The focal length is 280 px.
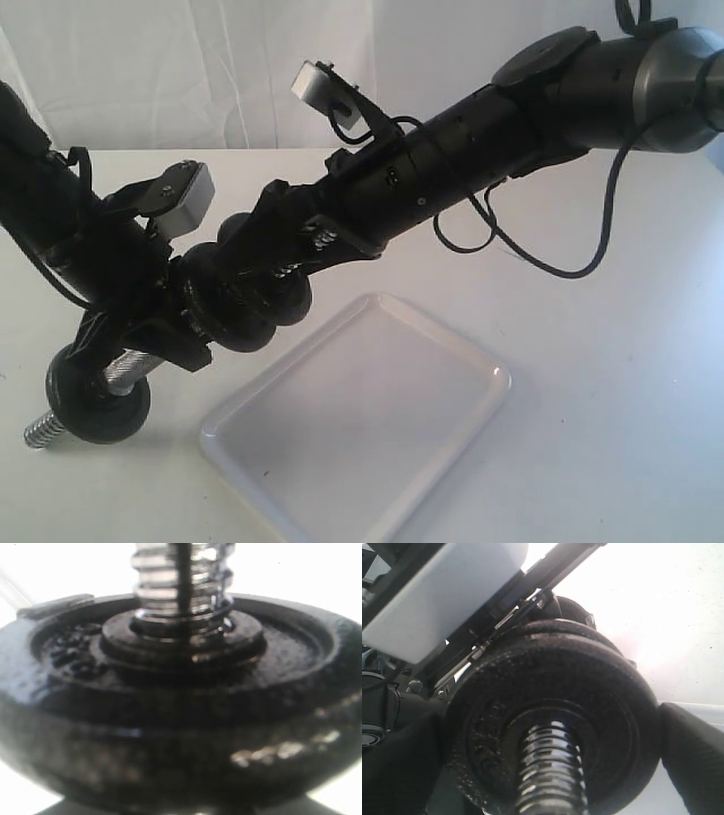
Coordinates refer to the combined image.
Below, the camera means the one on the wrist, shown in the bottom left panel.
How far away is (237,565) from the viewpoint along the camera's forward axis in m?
0.268

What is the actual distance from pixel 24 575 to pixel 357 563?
0.309 metres

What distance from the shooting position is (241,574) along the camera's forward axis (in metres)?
0.266

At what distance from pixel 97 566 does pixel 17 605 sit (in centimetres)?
7.7

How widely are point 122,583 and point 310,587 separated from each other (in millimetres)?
176

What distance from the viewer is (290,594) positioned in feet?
0.861

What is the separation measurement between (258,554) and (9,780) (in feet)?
0.938

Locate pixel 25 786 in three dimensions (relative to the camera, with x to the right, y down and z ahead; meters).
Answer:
(-0.115, 0.089, 0.209)

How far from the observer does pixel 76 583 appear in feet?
0.819

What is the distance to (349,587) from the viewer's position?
265 mm

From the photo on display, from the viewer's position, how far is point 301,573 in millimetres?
267

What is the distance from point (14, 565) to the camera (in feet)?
0.814

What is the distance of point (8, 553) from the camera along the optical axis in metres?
0.250

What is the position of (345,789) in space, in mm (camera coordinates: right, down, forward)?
(129, 96, 219)
